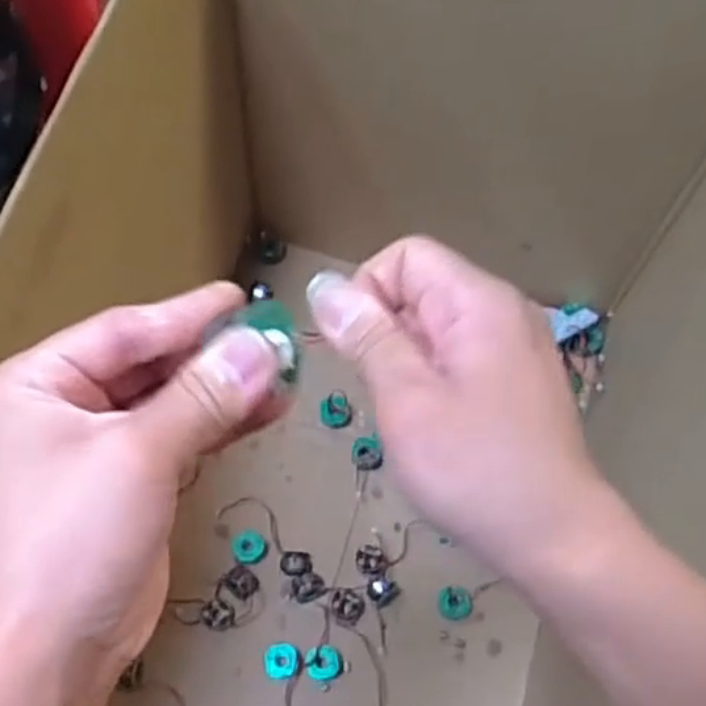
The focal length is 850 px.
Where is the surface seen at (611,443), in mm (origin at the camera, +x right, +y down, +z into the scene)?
(243, 87, 809)

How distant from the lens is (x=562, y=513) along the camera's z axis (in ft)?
0.855

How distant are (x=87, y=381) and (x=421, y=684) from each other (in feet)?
2.084

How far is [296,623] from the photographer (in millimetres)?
829

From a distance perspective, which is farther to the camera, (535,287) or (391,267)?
(535,287)

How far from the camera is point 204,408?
264 mm

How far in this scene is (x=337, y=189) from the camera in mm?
905

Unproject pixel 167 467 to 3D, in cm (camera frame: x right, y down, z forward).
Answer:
(-5.5, 3.4, 25.0)

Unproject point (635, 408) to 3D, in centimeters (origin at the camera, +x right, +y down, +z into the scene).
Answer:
(25.1, 5.1, 76.8)

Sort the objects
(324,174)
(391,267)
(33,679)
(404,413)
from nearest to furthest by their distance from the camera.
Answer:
1. (33,679)
2. (404,413)
3. (391,267)
4. (324,174)

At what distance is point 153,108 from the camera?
66.5 centimetres

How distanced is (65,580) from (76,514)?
0.019m

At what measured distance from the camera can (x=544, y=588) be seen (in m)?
0.258

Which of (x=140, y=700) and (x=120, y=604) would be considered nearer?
(x=120, y=604)

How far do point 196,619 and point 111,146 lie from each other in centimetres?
46.1

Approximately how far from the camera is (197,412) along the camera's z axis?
262mm

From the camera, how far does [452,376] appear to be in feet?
0.892

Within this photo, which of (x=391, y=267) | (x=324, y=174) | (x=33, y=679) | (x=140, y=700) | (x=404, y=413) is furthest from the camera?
(x=324, y=174)

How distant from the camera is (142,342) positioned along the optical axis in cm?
28.7

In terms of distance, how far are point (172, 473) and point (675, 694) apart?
169mm

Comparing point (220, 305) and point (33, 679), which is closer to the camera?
point (33, 679)

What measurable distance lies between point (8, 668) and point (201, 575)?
635mm

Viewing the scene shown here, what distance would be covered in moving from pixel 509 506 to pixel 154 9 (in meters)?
0.489
